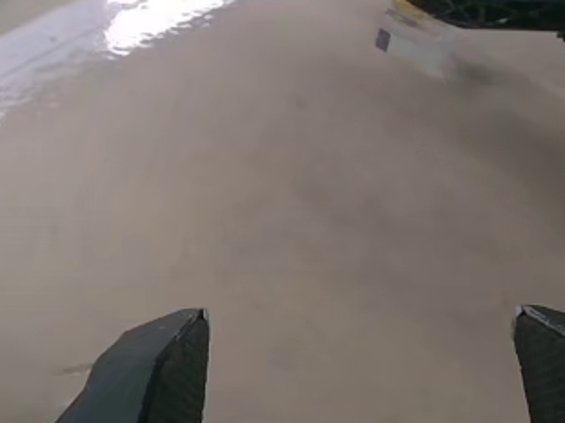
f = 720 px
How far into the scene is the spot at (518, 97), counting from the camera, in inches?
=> 13.0 inches, roughly.
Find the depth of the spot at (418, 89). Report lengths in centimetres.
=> About 33.1 centimetres from the camera.
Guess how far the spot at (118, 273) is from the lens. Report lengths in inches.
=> Estimated at 9.5 inches.
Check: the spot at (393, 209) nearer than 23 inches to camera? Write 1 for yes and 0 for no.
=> 1
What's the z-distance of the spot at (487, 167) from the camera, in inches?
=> Its depth is about 11.7 inches.
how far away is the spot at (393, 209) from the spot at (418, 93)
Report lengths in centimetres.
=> Straight line: 7.6 centimetres.
